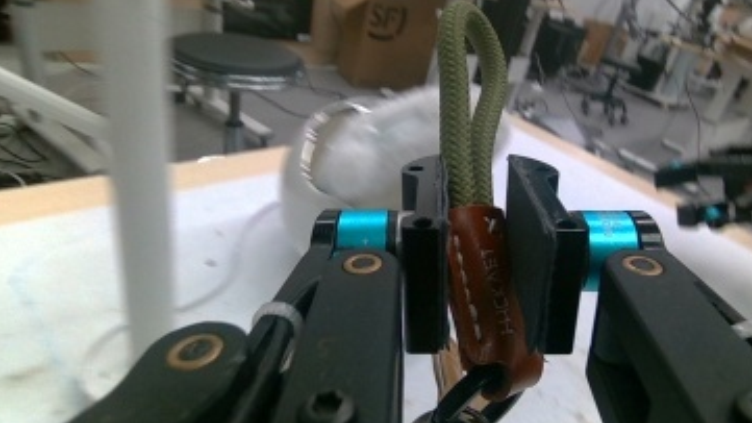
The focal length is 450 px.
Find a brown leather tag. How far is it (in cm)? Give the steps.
Pixel: (486, 311)
Edge pixels: (461, 209), (511, 392)
Size in pixels = √((511 - 461)² + (392 - 209)²) = 190 px
Actual size ≈ 4.0 cm
Depth = focal length × actual size / size in pixels = 450 × 4.0 / 190 = 9.5 cm
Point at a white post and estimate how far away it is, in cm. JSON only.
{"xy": [130, 9], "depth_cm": 14.1}
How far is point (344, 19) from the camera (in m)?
2.697
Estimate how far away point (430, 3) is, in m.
2.630
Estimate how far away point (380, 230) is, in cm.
8.9
